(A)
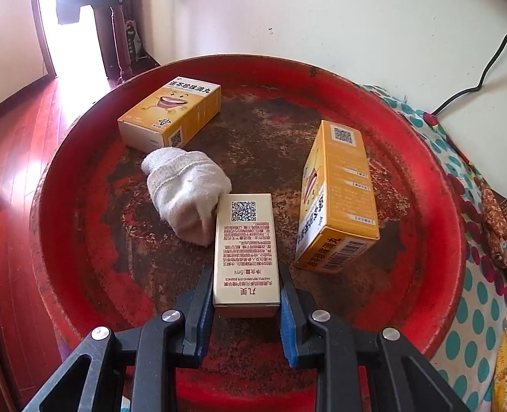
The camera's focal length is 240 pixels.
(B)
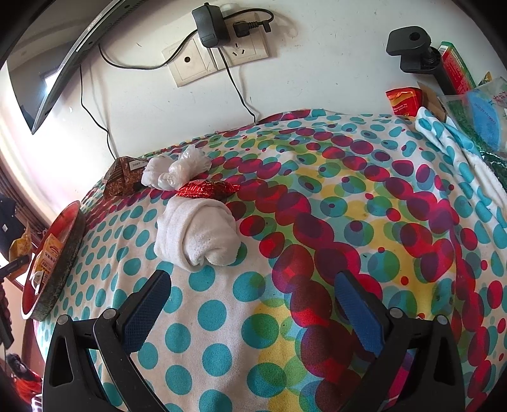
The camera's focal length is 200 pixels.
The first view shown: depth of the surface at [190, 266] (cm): 13.3
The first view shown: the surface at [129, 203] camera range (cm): 15.2
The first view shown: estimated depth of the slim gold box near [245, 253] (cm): 10.8
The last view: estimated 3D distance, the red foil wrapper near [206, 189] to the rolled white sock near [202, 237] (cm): 5.6
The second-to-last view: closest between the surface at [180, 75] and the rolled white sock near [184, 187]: rolled white sock near [184, 187]
